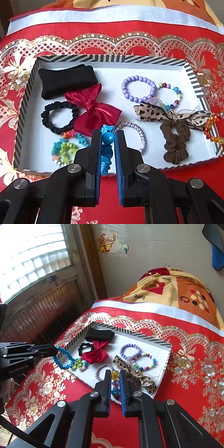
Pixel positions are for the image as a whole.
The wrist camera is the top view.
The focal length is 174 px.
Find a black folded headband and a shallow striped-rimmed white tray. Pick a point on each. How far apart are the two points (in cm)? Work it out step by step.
Black folded headband: pixel (67, 80), depth ≈ 30.3 cm
Shallow striped-rimmed white tray: pixel (192, 76), depth ≈ 33.6 cm
Gap in the image plane ≈ 25.3 cm
Depth gap = 33.6 − 30.3 = 3.3 cm
Straight-line distance = √(gap in the image plane² + depth gap²) = √(25.3² + 3.3²) = 25.5 cm
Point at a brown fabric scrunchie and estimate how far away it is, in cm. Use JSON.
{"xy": [175, 138], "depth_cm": 25.8}
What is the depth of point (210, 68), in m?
0.41
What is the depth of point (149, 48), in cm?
39.1
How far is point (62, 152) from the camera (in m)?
0.24
